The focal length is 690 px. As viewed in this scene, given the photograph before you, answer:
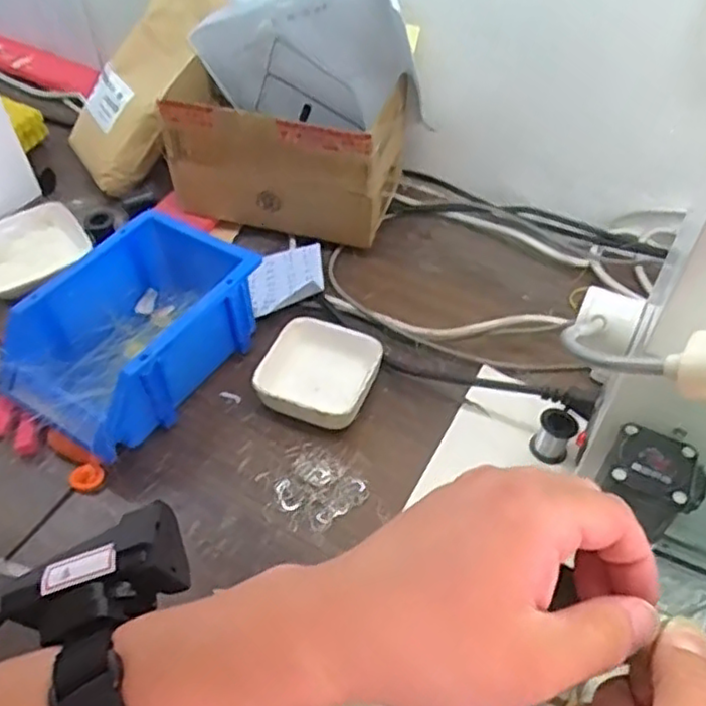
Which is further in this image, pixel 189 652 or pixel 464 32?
pixel 464 32

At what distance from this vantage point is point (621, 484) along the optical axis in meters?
0.36

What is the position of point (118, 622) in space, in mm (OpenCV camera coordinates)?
(-97, 111, 282)

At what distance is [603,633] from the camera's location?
0.25 meters

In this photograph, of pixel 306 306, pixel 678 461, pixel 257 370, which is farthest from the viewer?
pixel 306 306

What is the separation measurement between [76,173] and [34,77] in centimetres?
31.9

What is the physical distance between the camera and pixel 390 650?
0.23 meters

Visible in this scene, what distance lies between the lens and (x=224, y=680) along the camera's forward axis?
243mm

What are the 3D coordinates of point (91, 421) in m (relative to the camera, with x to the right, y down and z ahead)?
(-0.180, 0.047, 0.470)

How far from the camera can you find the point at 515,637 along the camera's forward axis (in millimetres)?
236

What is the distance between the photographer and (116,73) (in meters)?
0.72

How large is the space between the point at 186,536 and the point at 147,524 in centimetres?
16.9

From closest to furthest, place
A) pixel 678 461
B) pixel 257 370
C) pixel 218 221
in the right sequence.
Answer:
1. pixel 678 461
2. pixel 257 370
3. pixel 218 221

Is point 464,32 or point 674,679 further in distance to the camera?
point 464,32

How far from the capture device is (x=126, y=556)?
0.30m

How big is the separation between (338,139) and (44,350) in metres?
0.29

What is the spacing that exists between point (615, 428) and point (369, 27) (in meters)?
0.39

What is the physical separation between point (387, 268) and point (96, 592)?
0.43 m

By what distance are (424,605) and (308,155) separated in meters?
0.44

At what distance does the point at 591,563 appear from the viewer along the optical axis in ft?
0.96

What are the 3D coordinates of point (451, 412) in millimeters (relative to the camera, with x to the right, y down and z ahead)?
(76, 46, 531)

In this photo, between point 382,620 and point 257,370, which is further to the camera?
point 257,370

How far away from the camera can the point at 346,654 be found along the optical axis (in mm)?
235
